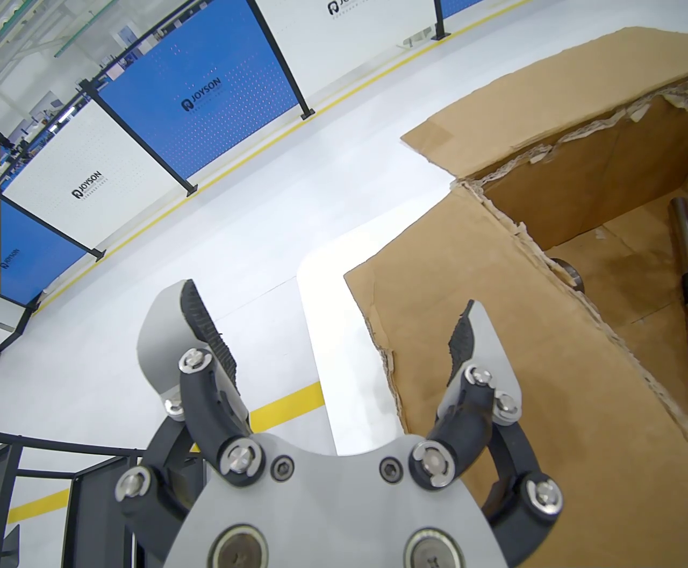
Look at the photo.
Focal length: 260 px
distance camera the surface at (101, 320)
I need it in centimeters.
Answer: about 197.1 cm
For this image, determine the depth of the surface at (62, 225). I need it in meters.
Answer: about 2.504 m
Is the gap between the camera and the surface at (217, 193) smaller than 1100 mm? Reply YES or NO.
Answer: NO
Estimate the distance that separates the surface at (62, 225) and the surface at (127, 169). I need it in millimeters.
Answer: about 1016 mm
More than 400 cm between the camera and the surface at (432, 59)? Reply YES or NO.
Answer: NO
